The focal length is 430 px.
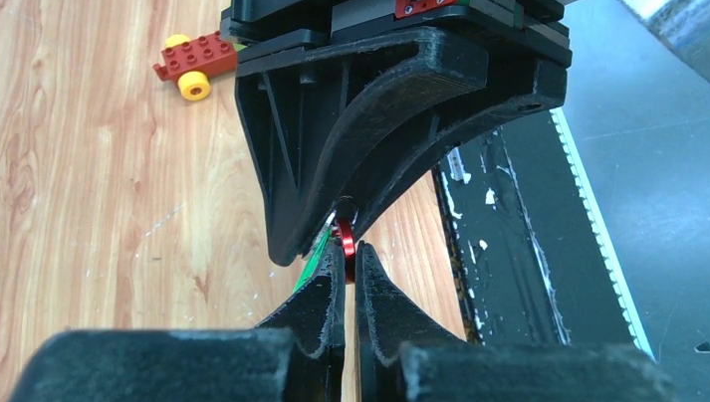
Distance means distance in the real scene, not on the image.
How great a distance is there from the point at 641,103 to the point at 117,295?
1.656 feet

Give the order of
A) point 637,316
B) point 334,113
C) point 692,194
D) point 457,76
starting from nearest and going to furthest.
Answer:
point 457,76
point 334,113
point 637,316
point 692,194

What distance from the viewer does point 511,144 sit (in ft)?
1.29

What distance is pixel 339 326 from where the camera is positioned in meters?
0.08

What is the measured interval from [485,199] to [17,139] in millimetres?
432

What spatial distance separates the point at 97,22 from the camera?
1.473 feet

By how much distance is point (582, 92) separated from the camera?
1.373 feet

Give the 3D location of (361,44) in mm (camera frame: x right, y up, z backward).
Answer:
(2, 42, -114)

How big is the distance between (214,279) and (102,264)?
0.313 ft

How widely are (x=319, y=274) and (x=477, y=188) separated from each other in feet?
0.96

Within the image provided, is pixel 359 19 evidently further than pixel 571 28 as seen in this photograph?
No

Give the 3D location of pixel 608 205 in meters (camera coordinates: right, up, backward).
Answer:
(0.222, -0.004, -0.374)

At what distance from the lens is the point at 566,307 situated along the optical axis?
340mm

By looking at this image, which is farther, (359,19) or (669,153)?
(669,153)

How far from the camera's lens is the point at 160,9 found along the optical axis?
1.495 ft

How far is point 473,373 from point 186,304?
348 millimetres

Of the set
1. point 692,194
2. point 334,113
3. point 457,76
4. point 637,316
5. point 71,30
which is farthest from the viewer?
point 71,30

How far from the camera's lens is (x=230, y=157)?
0.39 m

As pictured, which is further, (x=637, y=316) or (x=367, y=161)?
(x=637, y=316)

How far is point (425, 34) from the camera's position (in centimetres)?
9.9

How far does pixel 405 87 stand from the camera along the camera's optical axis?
0.11 metres

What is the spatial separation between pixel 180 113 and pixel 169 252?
0.444ft

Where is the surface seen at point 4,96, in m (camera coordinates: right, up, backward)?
(-0.340, 0.102, -0.414)
